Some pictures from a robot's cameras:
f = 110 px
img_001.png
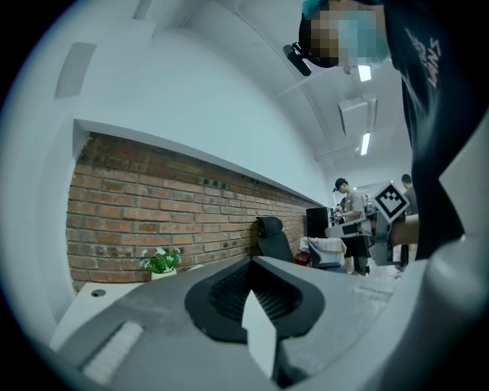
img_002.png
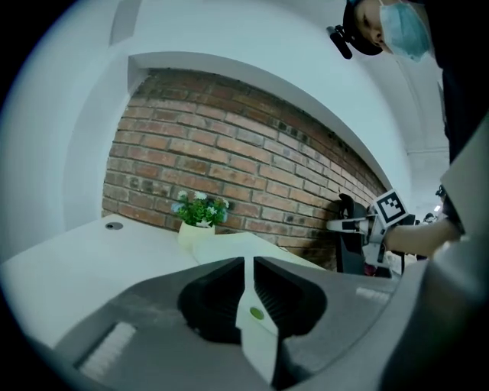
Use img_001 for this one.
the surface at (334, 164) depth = 12.5 feet
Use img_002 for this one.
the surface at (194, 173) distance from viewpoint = 1.3 feet
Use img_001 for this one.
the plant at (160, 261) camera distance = 1.3 feet
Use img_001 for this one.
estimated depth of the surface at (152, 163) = 1.6 feet
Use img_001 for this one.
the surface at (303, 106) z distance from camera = 5.7 feet
